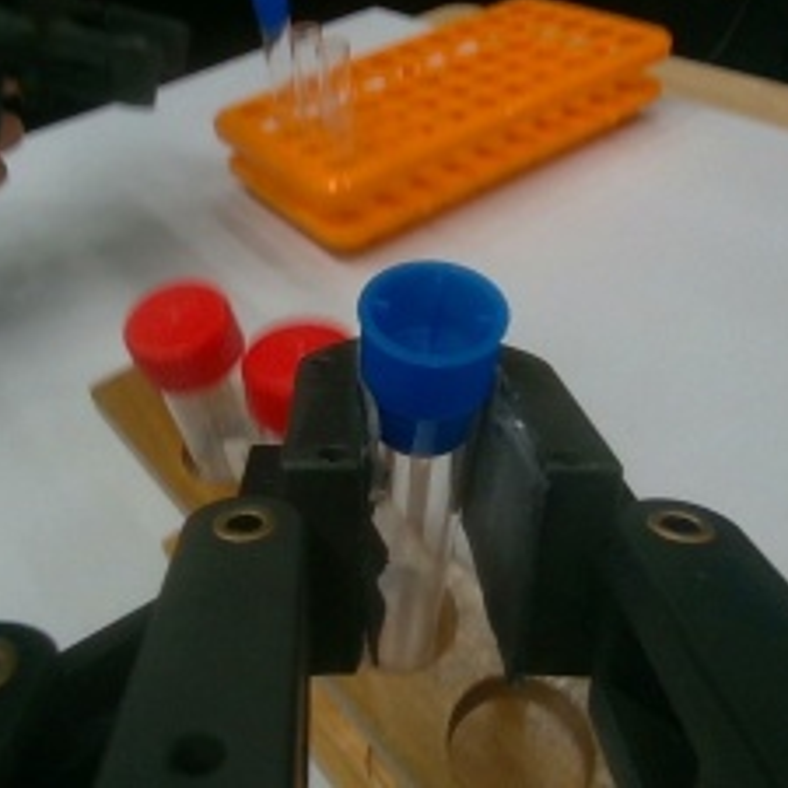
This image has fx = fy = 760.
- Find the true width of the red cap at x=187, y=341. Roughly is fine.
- Around 20 millimetres across.
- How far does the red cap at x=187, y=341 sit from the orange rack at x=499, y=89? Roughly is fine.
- Looks like 324 millimetres.
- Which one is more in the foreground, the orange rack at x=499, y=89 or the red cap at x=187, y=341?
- The red cap is nearer the lens.
